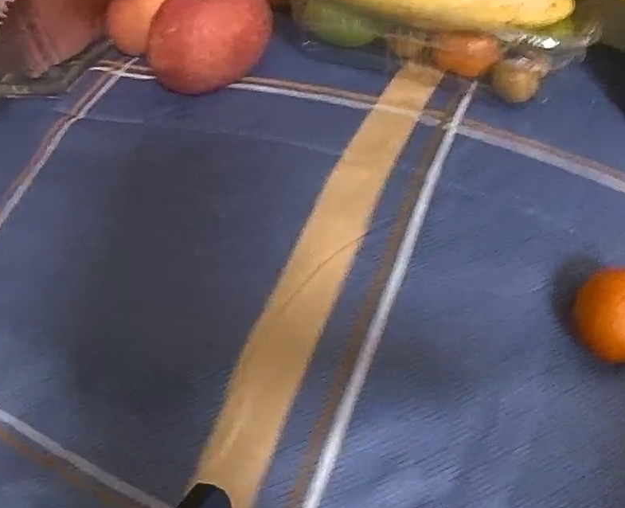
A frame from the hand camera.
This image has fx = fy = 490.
Which object lies further away from the lens, the spot at pixel column 93, row 378 or the spot at pixel column 391, row 182?
The spot at pixel column 391, row 182 is farther.
What's the distance from my viewpoint to the spot at pixel column 416, row 205? I need it in mm.
Close to 220 mm.
What's the z-distance of the spot at pixel column 480, row 364 from the camera? I need it in mm.
Roughly 175 mm.
Need depth of the spot at pixel column 374, row 158 from the camera. I need it in mm.
The camera is 239 mm from the spot at pixel column 374, row 158.
Judge whether the spot at pixel column 103, row 136 lies more than 210 mm away from the camera. Reply YES or NO.
YES
